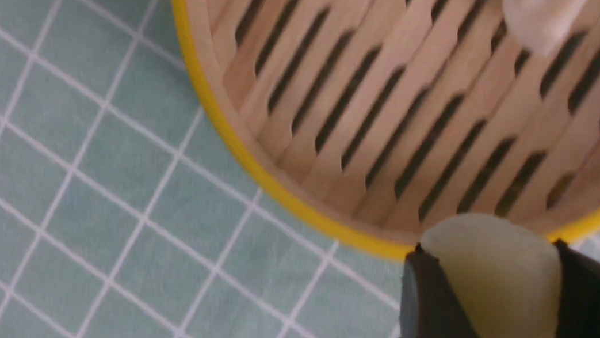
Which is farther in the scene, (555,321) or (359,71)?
(359,71)

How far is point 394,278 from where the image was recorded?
27.2cm

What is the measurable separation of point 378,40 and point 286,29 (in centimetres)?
4.2

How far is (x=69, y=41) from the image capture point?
28.6 cm

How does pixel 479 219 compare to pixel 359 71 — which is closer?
pixel 479 219

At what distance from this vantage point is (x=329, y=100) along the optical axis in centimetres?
24.4

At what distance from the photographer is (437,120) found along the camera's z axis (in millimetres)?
243

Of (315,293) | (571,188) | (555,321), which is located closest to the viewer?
(555,321)

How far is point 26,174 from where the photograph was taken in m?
0.30

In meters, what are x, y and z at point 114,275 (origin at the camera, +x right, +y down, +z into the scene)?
(-0.105, 0.060, 0.295)

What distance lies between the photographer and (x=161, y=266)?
29.0 centimetres

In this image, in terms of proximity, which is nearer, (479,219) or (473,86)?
(479,219)

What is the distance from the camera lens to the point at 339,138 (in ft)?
0.80

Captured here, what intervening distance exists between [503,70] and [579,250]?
98mm

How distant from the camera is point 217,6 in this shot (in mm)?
236

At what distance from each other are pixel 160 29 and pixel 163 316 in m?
0.16

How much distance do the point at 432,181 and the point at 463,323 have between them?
0.519ft

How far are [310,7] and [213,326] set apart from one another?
0.18 m

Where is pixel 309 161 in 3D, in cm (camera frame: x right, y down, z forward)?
(0.5, -0.4, 24.7)

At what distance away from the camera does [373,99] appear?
0.792 ft

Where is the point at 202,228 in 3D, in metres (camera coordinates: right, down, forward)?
(-0.054, 0.033, 0.285)

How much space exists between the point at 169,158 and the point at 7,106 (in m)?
0.10

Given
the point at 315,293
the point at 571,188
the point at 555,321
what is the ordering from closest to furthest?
the point at 555,321 → the point at 571,188 → the point at 315,293
